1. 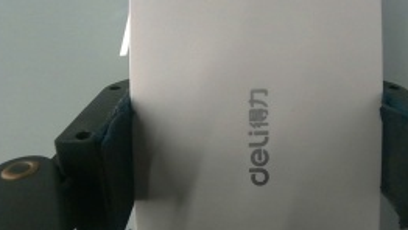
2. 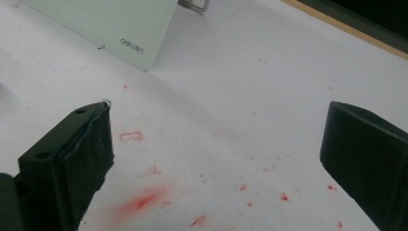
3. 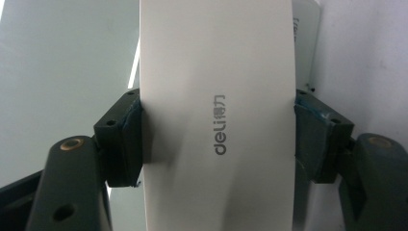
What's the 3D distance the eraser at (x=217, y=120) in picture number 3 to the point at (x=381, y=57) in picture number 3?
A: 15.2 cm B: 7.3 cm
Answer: B
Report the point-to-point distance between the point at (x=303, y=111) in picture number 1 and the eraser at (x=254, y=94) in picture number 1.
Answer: 1.3 cm
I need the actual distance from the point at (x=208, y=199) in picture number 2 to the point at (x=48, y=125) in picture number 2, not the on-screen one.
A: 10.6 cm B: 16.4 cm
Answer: A
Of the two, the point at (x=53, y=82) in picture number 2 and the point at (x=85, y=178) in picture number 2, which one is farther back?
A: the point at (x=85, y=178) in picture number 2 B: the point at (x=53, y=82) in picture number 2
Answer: B
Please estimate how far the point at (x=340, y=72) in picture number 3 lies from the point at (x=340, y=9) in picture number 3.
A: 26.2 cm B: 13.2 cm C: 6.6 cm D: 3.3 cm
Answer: D
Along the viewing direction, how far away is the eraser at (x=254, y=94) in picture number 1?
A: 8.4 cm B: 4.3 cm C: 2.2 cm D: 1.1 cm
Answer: A
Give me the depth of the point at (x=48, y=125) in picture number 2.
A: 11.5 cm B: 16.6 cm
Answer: B
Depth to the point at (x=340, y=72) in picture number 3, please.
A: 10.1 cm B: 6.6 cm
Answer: A
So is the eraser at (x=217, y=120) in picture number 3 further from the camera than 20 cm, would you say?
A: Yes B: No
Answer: B
